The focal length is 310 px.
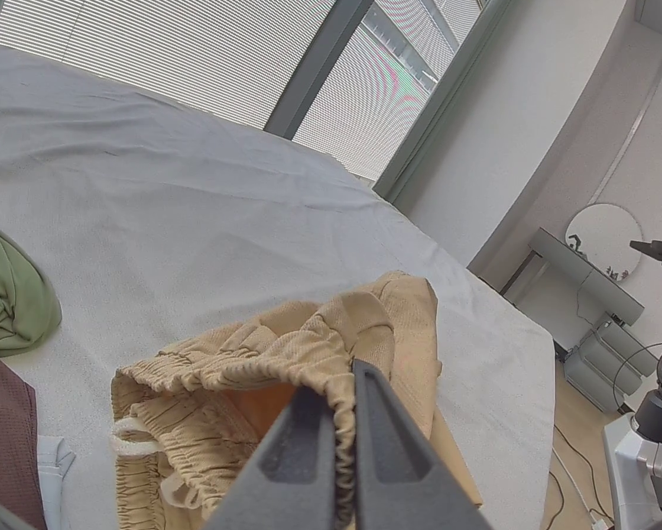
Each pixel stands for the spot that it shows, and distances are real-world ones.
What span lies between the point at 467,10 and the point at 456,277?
1.967 metres

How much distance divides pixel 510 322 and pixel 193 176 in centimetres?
99.5

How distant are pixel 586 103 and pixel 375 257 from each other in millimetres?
2269

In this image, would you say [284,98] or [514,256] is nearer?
[284,98]

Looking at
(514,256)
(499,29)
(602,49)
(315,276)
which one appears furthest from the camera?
(514,256)

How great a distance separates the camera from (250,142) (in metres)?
1.027

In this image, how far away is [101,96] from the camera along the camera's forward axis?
606mm

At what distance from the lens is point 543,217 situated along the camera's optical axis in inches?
86.52

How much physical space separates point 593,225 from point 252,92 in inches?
106.61

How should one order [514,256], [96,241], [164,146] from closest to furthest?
[96,241] → [164,146] → [514,256]

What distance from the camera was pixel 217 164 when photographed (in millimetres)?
696

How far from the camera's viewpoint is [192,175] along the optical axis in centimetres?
57.2

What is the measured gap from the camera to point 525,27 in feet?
5.022

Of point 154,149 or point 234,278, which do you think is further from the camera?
point 154,149

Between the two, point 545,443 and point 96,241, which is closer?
point 96,241

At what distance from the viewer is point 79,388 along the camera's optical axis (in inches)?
7.78

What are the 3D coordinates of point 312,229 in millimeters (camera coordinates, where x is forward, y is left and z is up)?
(693, 43, 81)

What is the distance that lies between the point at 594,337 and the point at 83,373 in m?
2.734

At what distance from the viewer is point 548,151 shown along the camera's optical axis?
1.644 metres

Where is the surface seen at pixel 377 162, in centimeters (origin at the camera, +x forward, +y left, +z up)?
(206.2, -32.9, 71.4)

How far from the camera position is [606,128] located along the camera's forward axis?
1.787 metres

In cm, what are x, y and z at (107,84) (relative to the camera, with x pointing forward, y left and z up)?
(69.7, 69.2, 51.5)

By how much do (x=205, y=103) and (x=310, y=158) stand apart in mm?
538
